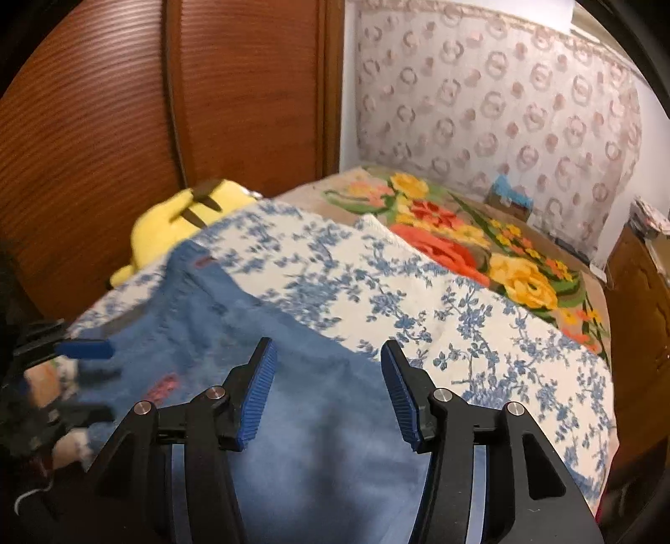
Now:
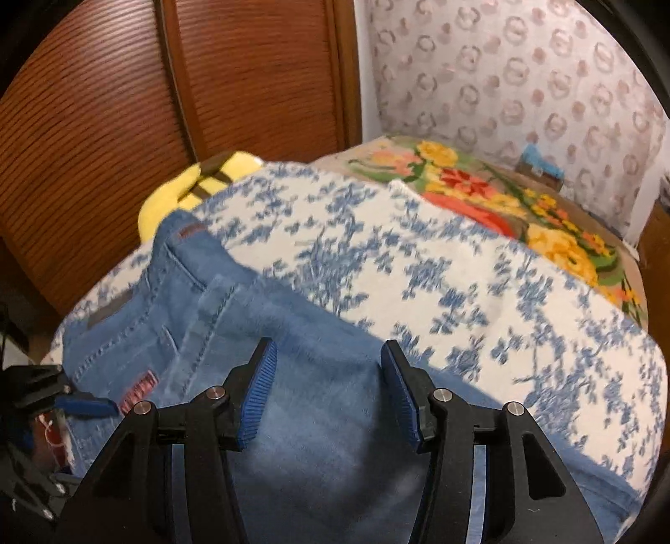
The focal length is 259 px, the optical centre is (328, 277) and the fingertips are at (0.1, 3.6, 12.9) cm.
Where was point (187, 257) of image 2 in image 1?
[204, 283]
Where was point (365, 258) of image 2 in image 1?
[339, 290]
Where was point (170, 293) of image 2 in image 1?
[190, 312]
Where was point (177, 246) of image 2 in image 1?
[194, 273]
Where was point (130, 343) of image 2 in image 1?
[152, 350]
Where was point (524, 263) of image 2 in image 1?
[468, 294]
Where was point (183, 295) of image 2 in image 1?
[201, 313]
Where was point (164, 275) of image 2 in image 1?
[182, 296]
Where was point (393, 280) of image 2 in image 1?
[360, 307]
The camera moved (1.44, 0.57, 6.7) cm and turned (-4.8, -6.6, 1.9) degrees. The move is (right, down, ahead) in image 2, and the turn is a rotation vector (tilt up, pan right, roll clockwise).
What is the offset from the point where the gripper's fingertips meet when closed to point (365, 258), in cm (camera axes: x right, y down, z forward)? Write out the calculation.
Same point in image 1: (339, 290)
Lens distortion: small
With the camera's turn undone = (339, 290) rotated by (4.8, 6.6, -1.9) degrees = (369, 267)
Shift in y = 267 - 258 = 9 px, too small to triangulate
Estimated depth ~ 22.3 cm
Right of the camera = (x - centre x) * depth / focal length = (365 - 328) * 22.3 / 259 = 3.2 cm
Down from the camera = (y - centre y) * depth / focal length = (258 - 277) * 22.3 / 259 = -1.6 cm
From the fingertips = (right, down, depth) - fingertips = (3.2, -1.6, 22.3) - (0.1, 3.6, 12.9) = (3.1, -5.2, 9.4) cm
Is that point where the fingertips would close? no
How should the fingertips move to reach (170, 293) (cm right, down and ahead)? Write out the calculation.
Same point in image 1: (190, 312)
Lens distortion: too large to triangulate
Estimated depth ~ 16.8 cm
Right of the camera ~ -11.9 cm
Down from the camera ~ 1.3 cm
From the fingertips = (right, down, depth) - fingertips = (-11.9, 1.3, 16.8) - (0.1, 3.6, 12.9) = (-12.0, -2.3, 3.9) cm
Is that point where the fingertips would close? no
